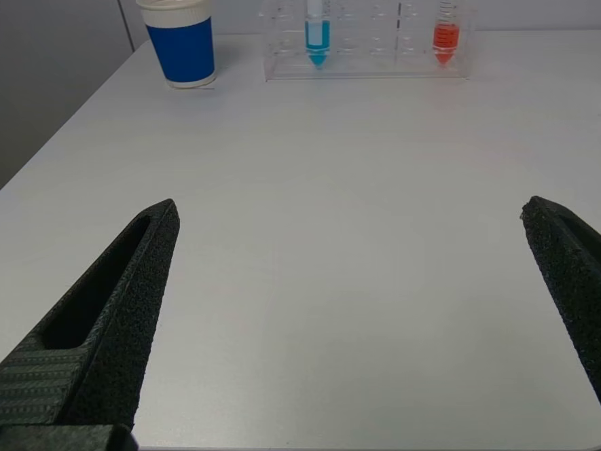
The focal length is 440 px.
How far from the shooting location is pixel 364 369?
9.30 inches

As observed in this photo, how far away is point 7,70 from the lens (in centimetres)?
76.8

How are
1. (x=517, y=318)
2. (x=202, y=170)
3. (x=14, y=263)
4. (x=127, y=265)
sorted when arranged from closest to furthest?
(x=127, y=265) → (x=517, y=318) → (x=14, y=263) → (x=202, y=170)

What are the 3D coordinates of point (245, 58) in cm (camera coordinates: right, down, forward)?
(-7.2, -22.2, 58.5)

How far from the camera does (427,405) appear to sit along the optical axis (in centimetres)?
21.8

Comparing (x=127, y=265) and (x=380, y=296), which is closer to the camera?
(x=127, y=265)

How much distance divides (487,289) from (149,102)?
40.6 cm

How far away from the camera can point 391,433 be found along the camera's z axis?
0.21m

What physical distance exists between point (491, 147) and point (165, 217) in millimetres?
356

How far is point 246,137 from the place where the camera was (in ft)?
1.40

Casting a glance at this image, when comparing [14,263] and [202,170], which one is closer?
[14,263]

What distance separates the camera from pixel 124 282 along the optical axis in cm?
9.0

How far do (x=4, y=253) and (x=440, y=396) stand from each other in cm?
31.4

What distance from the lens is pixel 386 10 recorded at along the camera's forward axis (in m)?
0.61

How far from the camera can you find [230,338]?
0.26 meters

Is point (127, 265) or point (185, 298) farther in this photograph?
point (185, 298)

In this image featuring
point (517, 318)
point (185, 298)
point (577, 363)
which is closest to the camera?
point (577, 363)

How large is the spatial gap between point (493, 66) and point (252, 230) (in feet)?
1.30

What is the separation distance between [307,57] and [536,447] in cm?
46.6

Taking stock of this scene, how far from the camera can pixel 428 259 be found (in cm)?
29.3

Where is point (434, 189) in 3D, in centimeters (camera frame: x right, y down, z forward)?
(10.8, -2.9, 34.9)

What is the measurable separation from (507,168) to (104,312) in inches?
14.25

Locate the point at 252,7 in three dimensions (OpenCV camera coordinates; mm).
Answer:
(-69, -317, 638)
